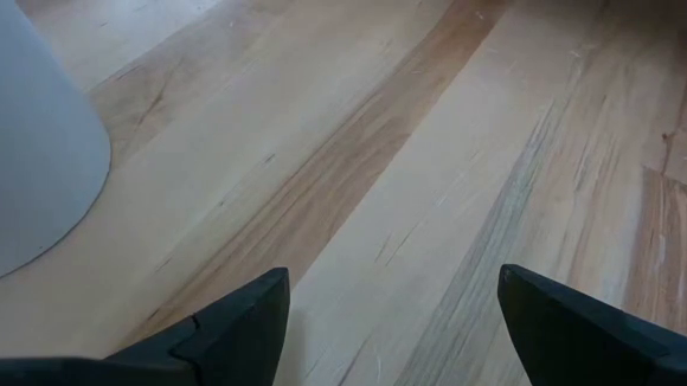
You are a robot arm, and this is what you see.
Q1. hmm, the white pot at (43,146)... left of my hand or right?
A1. Left

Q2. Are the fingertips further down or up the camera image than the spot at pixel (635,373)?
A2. Up

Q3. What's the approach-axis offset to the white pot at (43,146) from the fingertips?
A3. Around 0.6 inches

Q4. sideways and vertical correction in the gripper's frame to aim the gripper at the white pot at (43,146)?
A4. 4.1 inches left, 1.4 inches up

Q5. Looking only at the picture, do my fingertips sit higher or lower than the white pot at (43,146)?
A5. Lower

